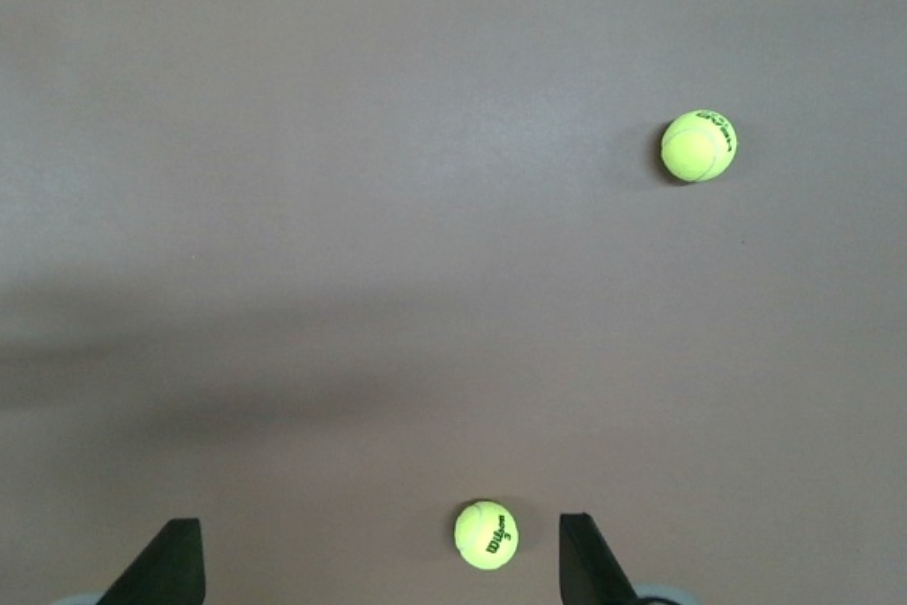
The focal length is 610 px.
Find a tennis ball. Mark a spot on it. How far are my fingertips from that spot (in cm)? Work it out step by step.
Where the fingertips would meet: at (382, 524), depth ~ 16.4 cm
Tennis ball: at (697, 140), depth ~ 56.5 cm
Forward = object depth - fingertip depth = 56.5 - 16.4 = 40.1 cm
Right of the fingertips ~ 26.9 cm
Down from the fingertips ~ -21.3 cm
Straight-line distance = sqrt(forward**2 + right**2 + down**2) = sqrt(40.1**2 + 26.9**2 + (-21.3)**2) = 52.8 cm
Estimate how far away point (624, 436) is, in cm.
66.6
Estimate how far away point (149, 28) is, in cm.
60.7
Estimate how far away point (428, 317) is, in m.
0.650
